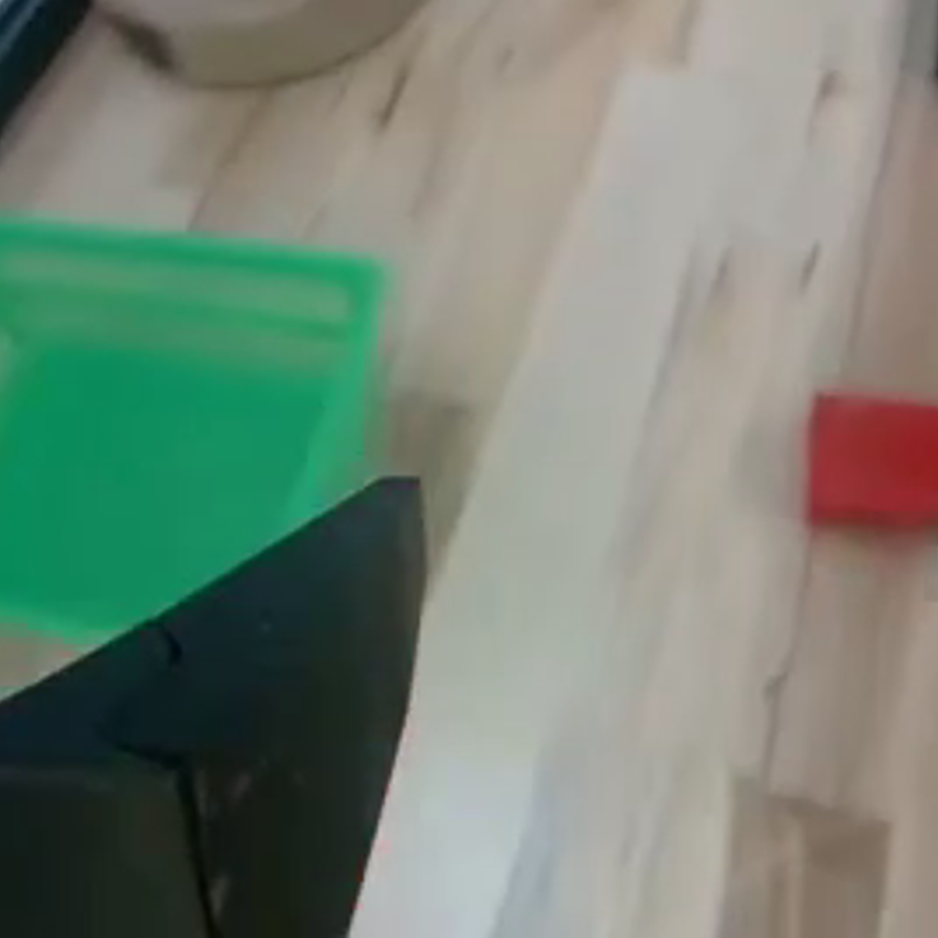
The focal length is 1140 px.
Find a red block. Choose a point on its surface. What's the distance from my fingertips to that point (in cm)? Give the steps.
Where the fingertips would meet: pixel (700, 516), depth ≈ 11.0 cm
Red block: pixel (887, 446), depth ≈ 31.1 cm
Forward = object depth - fingertip depth = 31.1 - 11.0 = 20.1 cm
Right of the fingertips ≈ 7.0 cm
Down from the fingertips ≈ 1.6 cm
Straight-line distance = √(forward² + right² + down²) = √(20.1² + 7.0² + 1.6²) = 21.3 cm
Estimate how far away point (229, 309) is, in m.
0.34
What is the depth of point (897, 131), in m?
0.39
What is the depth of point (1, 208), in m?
0.41
